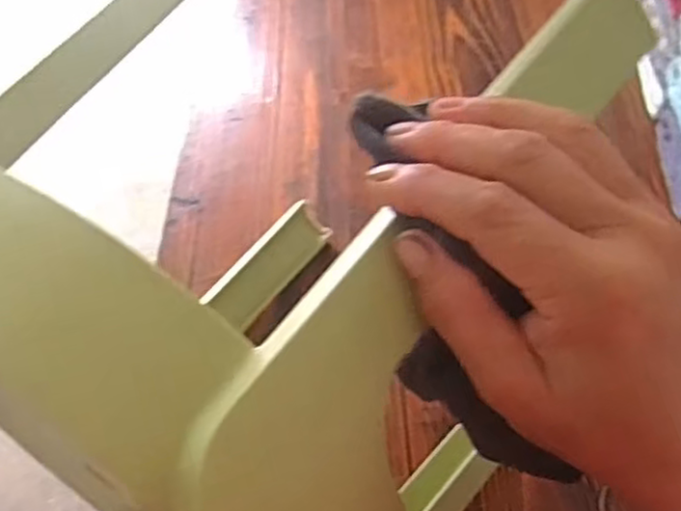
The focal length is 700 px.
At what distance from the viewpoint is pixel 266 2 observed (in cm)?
80.8

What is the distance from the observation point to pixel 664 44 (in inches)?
24.89

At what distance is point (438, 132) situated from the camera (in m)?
0.231

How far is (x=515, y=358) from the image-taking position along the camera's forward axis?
0.211m

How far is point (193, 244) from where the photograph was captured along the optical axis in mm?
583

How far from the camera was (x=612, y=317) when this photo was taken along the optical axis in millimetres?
193

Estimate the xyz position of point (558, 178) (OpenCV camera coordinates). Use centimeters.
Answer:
(6.4, -2.1, 21.1)

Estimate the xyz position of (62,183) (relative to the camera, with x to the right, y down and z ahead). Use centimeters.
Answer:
(-26.8, -6.4, 70.8)

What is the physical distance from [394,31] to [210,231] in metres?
0.322

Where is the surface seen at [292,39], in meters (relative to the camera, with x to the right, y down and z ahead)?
(-0.047, -0.214, 0.766)

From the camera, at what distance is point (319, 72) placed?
72.6cm

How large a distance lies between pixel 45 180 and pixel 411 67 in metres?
0.373

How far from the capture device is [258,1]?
80.7cm

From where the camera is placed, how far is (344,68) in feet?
2.390
